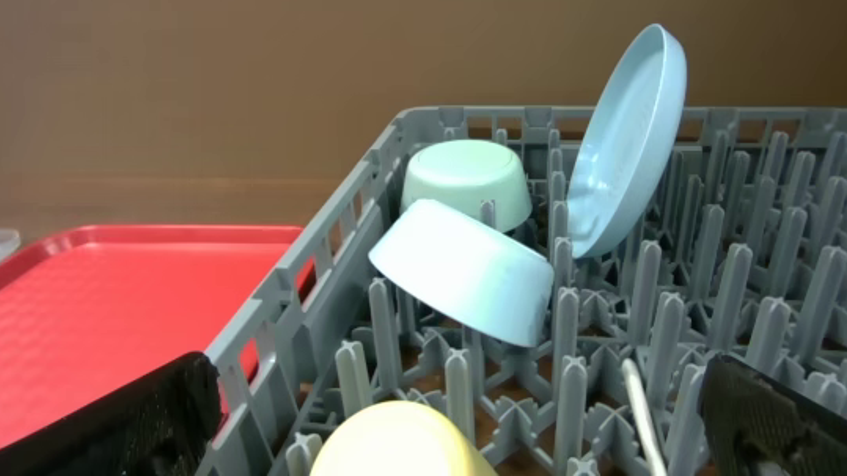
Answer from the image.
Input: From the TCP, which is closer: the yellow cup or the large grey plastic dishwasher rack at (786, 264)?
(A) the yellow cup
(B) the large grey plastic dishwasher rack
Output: (A)
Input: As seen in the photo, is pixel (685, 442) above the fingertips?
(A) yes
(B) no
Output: (B)
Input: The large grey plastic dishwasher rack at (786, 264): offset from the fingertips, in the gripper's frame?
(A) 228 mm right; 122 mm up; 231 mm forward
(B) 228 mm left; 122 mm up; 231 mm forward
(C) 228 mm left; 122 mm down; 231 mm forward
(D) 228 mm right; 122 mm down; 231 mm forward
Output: (D)
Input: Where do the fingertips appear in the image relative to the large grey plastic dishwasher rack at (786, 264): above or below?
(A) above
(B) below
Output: (B)
